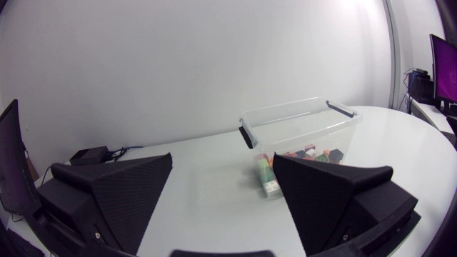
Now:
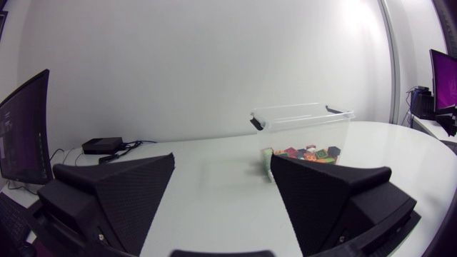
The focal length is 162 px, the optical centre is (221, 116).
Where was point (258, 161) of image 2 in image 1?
[251, 168]
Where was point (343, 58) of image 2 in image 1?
[338, 39]
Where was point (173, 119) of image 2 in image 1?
[156, 121]
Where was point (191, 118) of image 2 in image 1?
[176, 118]
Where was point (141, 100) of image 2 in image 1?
[120, 104]
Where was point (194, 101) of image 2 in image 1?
[176, 99]
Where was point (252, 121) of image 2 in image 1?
[241, 129]
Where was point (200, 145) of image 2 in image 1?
[188, 148]
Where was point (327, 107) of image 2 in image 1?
[328, 103]
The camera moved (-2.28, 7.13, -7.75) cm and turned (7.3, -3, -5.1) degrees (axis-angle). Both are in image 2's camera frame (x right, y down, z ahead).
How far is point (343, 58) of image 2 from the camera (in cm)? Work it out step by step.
Same point in image 1: (338, 39)
Lens distortion: too large to triangulate
Depth by eye ≈ 73.2 cm
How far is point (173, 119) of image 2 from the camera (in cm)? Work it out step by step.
Same point in image 1: (156, 121)
Lens distortion: small
With the camera's turn undone = (156, 121) rotated by (-7.3, 3, 5.1) degrees = (164, 136)
Shift in y = 136 − 119 = 17 px
Pixels from centre = 136 − 116 = 20 px
Depth = (focal length × move down − pixels from centre × move ahead) ÷ shift = (162 × 7.13 − 20 × (-7.75)) ÷ 17 = (1155.06 − (-155)) ÷ 17 = 1310.06 ÷ 17 = 77.1 cm
